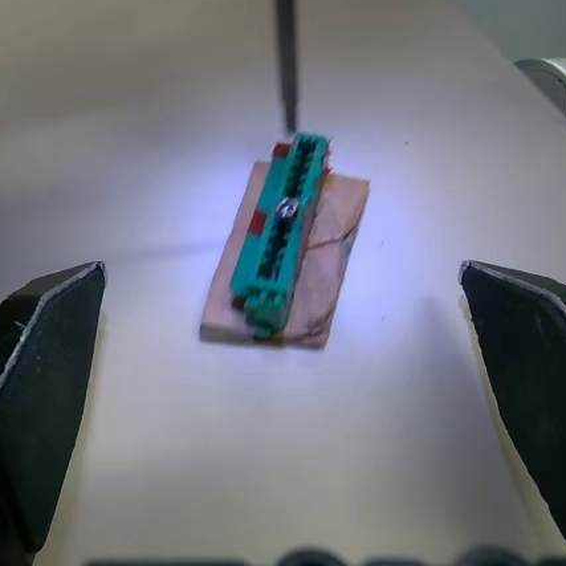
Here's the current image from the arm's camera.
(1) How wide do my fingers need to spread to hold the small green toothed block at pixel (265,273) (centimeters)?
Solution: 1.2 centimeters.
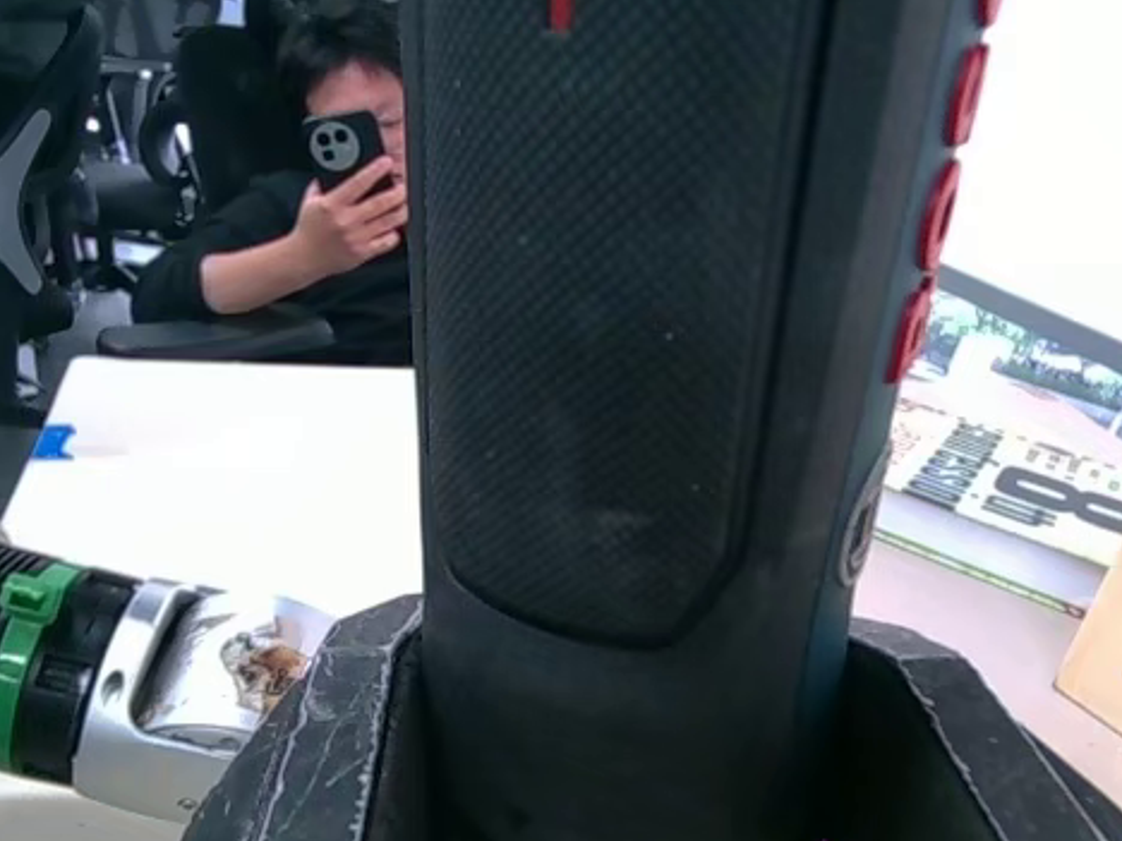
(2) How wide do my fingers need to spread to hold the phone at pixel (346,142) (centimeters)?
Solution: 6.8 centimeters.
